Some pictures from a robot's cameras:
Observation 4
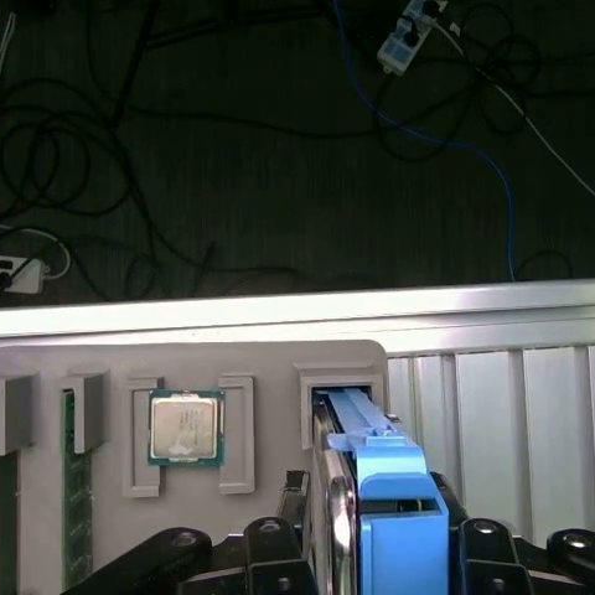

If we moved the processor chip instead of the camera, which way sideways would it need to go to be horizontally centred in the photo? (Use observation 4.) right
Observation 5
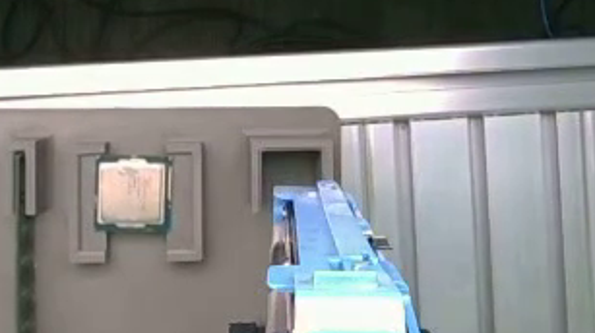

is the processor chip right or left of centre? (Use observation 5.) left
